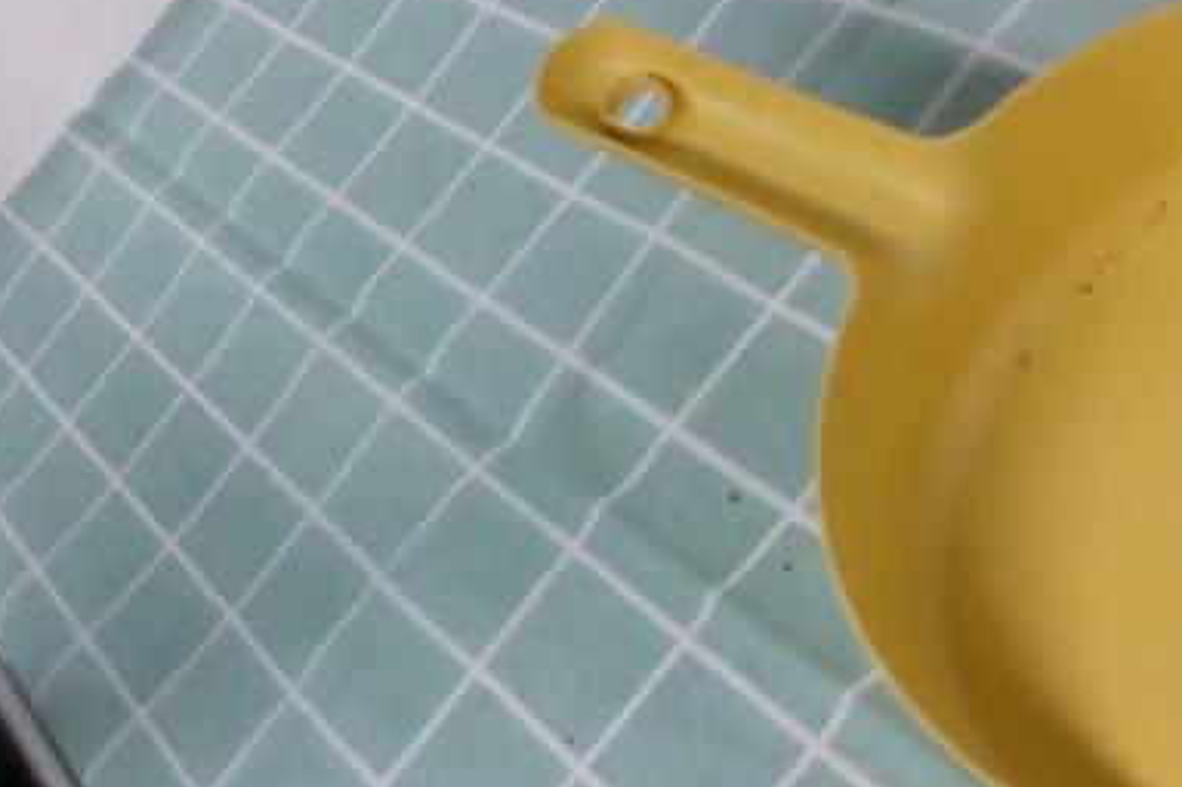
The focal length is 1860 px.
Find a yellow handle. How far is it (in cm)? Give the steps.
Location: (853, 183)
Endpoints: (726, 203), (770, 81)
Size in the image = √((770 − 726)² + (203 − 81)²) = 130 px
Real size ≈ 2.9 cm
Distance from the camera = focal length × real size / size in the image = 1860 × 2.9 / 130 = 41.5 cm
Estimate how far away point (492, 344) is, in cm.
53.8
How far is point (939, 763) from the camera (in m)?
0.39
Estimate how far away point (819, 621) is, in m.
0.42
